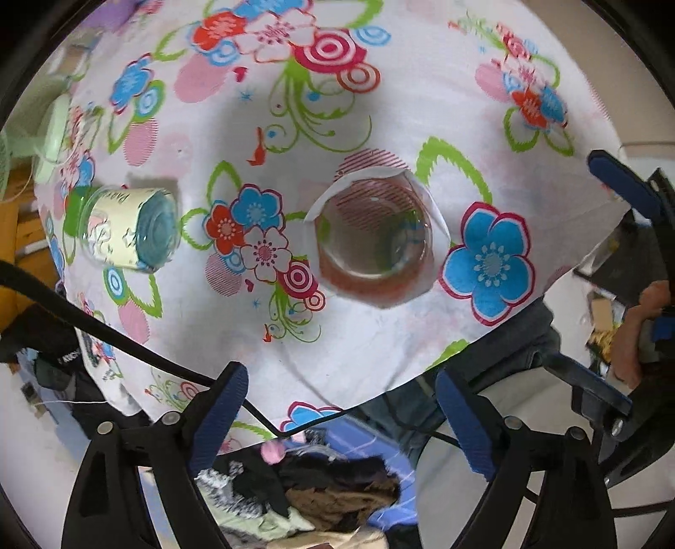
(1) Range to point x=128, y=329? Report lengths in millimetres.
Solution: Depth: 237 mm.
(2) Where along the depth axis is the table at x=365, y=359, counting from the camera? Report lengths in millimetres.
Solution: Roughly 209 mm.
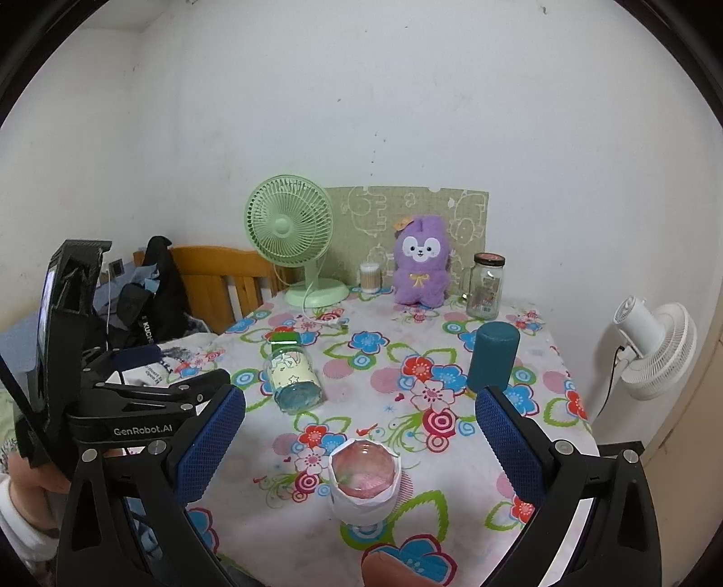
(3) Range to the wooden chair at x=212, y=280? Report lengths in millimetres.
Solution: Depth: 948 mm.
(4) Where along the depth axis is the green fan at x=294, y=239, counting from the camera? Report lengths in millimetres.
Solution: Roughly 581 mm.
